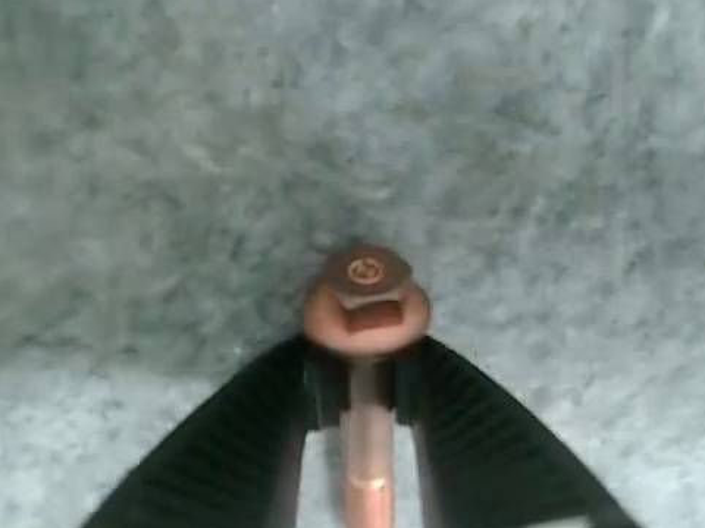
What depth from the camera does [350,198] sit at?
107mm

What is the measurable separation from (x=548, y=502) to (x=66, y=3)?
8.7cm

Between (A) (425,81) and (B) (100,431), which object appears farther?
(B) (100,431)

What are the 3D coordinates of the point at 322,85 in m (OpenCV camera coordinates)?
(-0.004, -0.026, 0.096)

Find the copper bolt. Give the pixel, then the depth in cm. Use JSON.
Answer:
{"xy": [364, 305], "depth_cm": 10.9}

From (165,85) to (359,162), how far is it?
0.100 feet

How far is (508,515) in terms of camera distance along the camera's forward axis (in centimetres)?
8.3

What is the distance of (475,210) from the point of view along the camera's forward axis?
113 mm

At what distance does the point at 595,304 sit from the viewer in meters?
0.131

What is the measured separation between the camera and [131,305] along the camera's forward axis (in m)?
0.109

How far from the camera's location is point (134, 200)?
0.327ft

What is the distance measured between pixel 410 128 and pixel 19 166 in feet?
0.183

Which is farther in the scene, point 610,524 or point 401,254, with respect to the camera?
point 401,254

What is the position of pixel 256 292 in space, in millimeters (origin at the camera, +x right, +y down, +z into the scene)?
(-16, 5, 112)

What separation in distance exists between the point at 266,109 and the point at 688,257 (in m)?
0.089

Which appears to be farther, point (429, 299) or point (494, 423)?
point (429, 299)

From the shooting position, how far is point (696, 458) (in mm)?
165

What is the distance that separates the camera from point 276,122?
9.8cm
